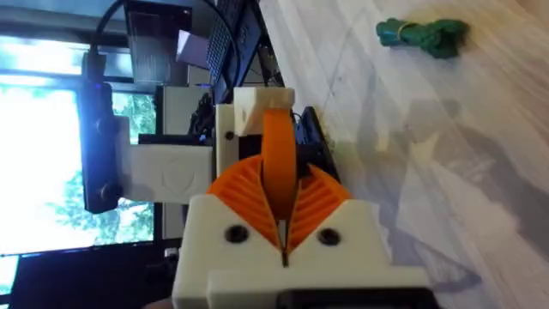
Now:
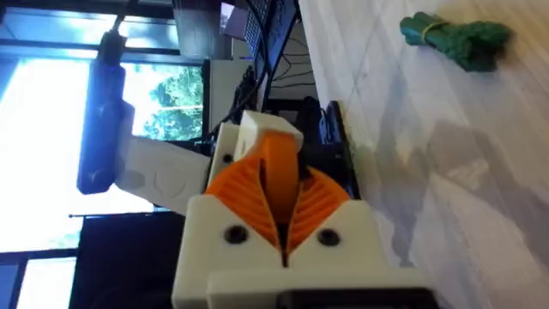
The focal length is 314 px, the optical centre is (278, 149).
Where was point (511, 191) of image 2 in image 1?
[480, 146]
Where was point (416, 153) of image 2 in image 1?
[395, 136]
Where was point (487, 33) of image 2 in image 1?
[450, 27]
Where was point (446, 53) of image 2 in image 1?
[420, 44]
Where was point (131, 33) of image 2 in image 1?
[76, 61]
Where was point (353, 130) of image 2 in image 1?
[331, 129]
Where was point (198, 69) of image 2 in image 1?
[150, 96]
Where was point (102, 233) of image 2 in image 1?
[41, 272]
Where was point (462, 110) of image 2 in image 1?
[433, 91]
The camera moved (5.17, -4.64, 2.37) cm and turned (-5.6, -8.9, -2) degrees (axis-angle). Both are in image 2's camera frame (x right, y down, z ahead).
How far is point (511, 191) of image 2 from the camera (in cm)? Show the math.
Match in image 1: (480, 146)
Lens distortion: small
Corrected for the turn = (480, 146) rotated by (5.6, 8.9, 2) degrees = (559, 122)
Parallax in y = 122 - 191 = -69 px
Pixels from centre = 122 - 149 = -27 px
Depth = (focal length * move down - pixels from centre * move ahead) / parallax = (314 * (-4.64) - (-27) * 2.37) / (-69) = (-1456.96 - (-63.99)) / (-69) = -1392.97 / (-69) = 20.2 cm
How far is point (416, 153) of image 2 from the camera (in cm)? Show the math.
Match in image 1: (395, 136)
Lens distortion: small
Corrected for the turn = (395, 136) rotated by (5.6, 8.9, 2) degrees = (457, 108)
Parallax in y = 108 - 153 = -45 px
Pixels from centre = 108 - 149 = -41 px
Depth = (focal length * move down - pixels from centre * move ahead) / parallax = (314 * (-4.64) - (-41) * 2.37) / (-45) = (-1456.96 - (-97.17)) / (-45) = -1359.79 / (-45) = 30.2 cm
